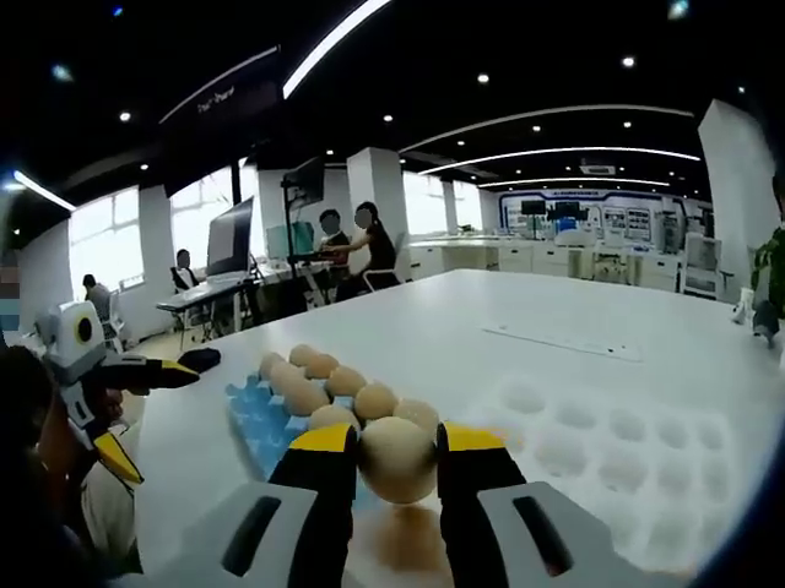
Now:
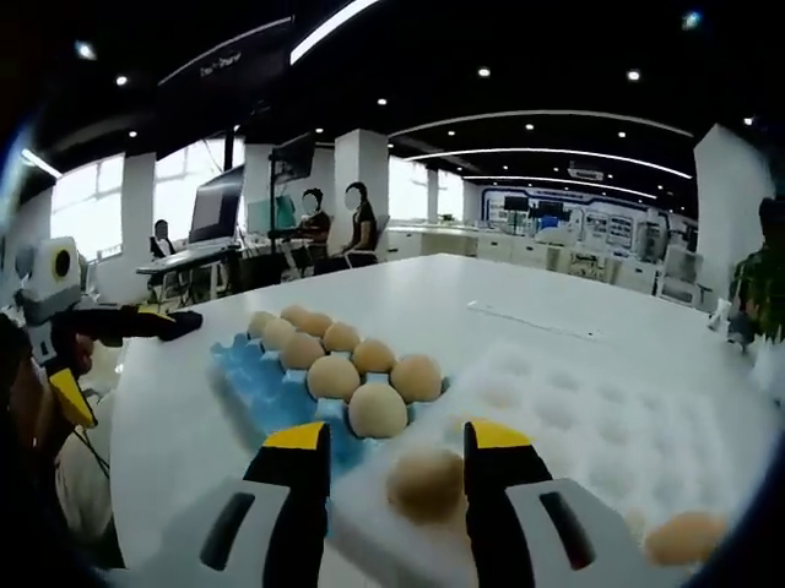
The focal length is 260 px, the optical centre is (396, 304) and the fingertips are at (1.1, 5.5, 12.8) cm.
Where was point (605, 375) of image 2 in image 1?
[620, 399]
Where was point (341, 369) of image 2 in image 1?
[341, 418]
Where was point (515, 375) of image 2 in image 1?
[525, 408]
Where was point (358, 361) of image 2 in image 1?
[359, 409]
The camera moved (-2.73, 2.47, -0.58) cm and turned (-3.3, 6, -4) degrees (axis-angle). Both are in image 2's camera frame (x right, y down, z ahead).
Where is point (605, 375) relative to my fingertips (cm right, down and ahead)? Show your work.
Same point in image 1: (620, 399)
Lens distortion: too large to triangulate
Depth ≈ 19.0 cm
Right of the camera ≈ 20.9 cm
Down from the camera ≈ 7.2 cm
Offset = (right, down, depth) − fingertips = (20.9, 7.2, 19.0) − (1.1, 5.5, 12.8) = (19.8, 1.7, 6.2) cm
Would closing now pinch that exact spot? no
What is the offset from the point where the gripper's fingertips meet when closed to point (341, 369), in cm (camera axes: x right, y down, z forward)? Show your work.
Same point in image 1: (341, 418)
Lens distortion: too large to triangulate
Depth ≈ 18.4 cm
Right of the camera ≈ -4.1 cm
Down from the camera ≈ 4.8 cm
Offset = (right, down, depth) − fingertips = (-4.1, 4.8, 18.4) − (1.1, 5.5, 12.8) = (-5.2, -0.7, 5.6) cm
Would closing now pinch that exact spot? no
